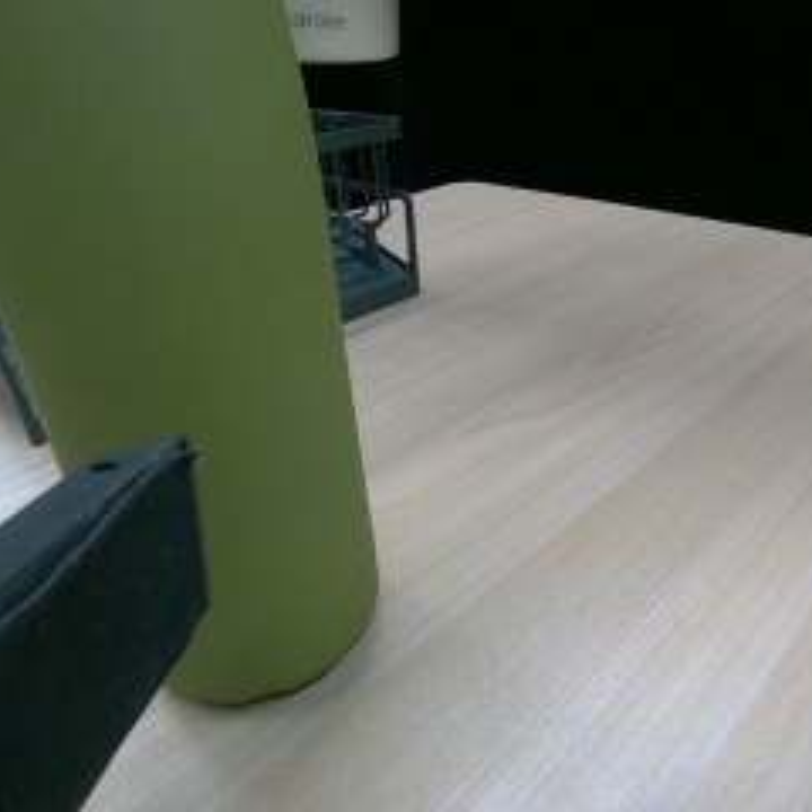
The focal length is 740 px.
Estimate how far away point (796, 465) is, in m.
0.28
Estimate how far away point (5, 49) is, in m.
0.12
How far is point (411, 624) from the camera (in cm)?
21.4
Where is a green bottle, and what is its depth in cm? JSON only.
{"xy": [116, 109], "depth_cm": 12.3}
